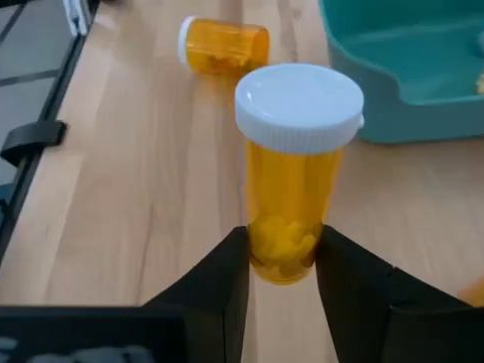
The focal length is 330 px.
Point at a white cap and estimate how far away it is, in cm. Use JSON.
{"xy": [299, 101], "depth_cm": 6.4}
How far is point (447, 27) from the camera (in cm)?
26.3
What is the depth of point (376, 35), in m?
0.27
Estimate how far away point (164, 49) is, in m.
0.33
